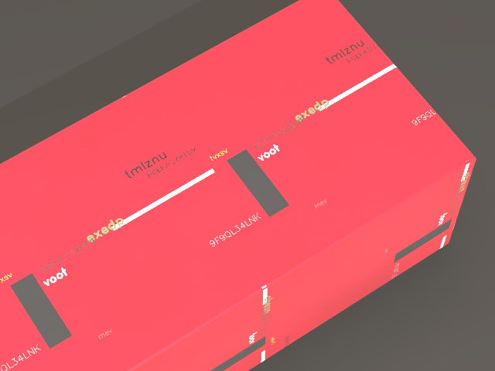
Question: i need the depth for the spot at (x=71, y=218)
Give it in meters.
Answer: approximately 0.411 m

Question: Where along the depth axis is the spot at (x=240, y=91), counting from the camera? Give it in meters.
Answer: approximately 0.434 m

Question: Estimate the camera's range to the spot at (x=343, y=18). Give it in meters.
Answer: approximately 0.449 m

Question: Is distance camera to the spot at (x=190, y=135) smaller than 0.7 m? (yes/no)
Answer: yes

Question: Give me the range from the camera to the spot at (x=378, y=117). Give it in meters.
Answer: approximately 0.429 m

